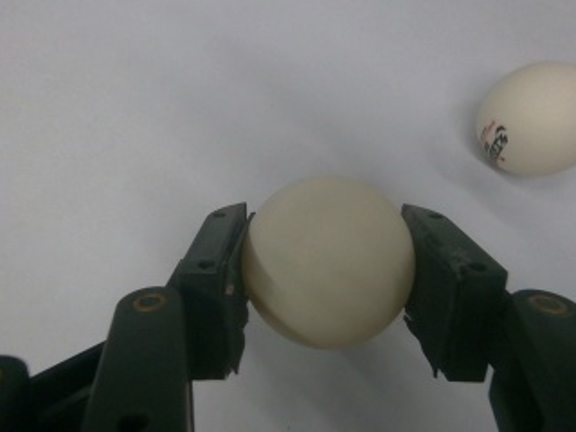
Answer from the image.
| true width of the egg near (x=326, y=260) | 3.7 cm |
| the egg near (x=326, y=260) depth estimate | 8.1 cm |
